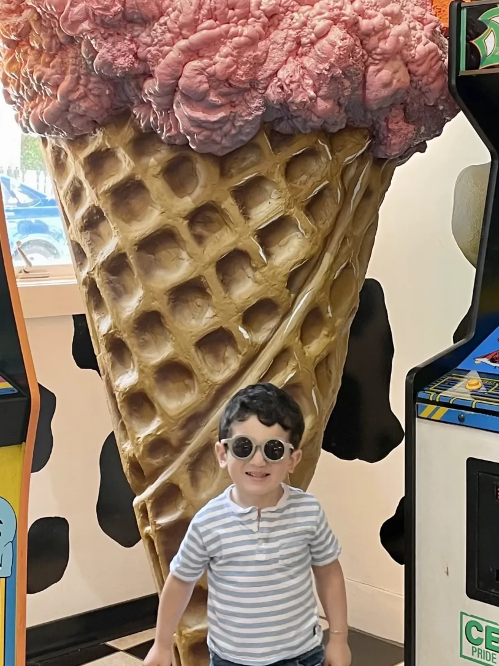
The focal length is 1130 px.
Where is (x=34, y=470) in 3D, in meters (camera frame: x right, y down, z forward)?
(-0.66, 0.42, 3.52)

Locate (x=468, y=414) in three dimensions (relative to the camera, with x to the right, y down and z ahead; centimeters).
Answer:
(48, 18, 252)

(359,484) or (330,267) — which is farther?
(359,484)

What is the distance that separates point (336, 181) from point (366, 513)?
1.63m

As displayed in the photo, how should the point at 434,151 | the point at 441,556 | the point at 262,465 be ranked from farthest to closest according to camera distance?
the point at 434,151 > the point at 441,556 > the point at 262,465

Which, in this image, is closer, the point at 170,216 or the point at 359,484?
the point at 170,216

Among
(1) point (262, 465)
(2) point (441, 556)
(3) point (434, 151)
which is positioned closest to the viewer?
(1) point (262, 465)

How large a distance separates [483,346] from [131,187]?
899mm

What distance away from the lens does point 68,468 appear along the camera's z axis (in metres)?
3.61

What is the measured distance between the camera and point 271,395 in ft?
7.19

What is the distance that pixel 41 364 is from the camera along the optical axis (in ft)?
11.4

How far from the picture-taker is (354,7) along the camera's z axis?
2.23 m

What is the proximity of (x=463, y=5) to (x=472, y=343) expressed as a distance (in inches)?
30.7

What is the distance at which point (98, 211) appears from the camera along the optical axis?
253 cm

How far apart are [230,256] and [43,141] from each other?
0.59m

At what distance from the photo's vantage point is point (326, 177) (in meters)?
2.45

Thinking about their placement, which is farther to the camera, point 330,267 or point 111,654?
point 111,654

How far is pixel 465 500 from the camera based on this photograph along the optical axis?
2.54 m

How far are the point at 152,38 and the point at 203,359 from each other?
2.31 feet

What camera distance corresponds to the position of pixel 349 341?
378cm

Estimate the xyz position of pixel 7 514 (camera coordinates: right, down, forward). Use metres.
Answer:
(-0.49, 0.36, 2.34)

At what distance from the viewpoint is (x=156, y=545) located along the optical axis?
2.67 metres

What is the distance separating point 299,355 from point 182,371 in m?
0.26
